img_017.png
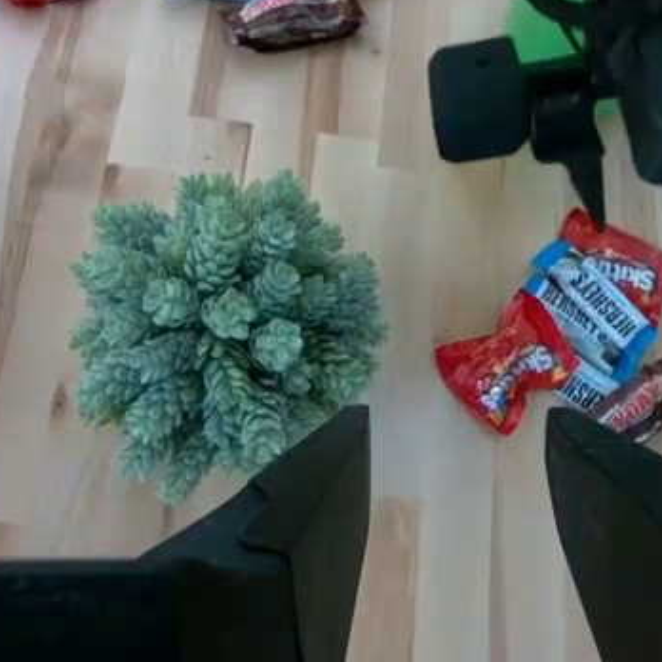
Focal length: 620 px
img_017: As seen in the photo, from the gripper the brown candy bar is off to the right.
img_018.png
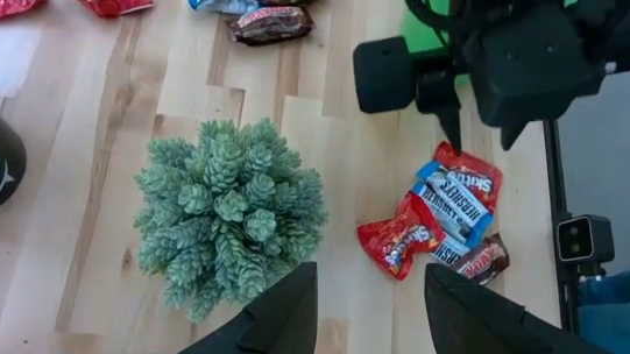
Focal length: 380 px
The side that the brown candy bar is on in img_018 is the right.
